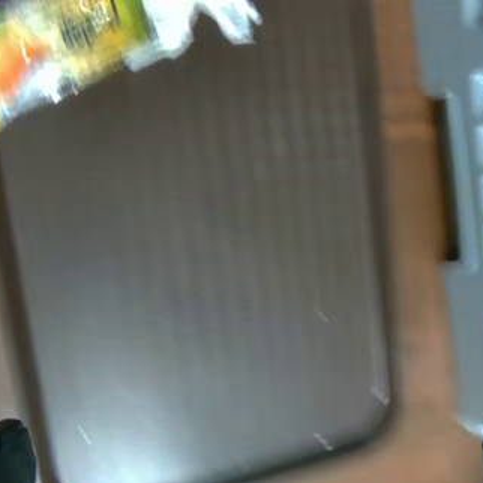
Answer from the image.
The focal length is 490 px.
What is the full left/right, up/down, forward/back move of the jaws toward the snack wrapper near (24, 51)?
Left by 0.14 m, then up by 0.06 m, then forward by 0.26 m.
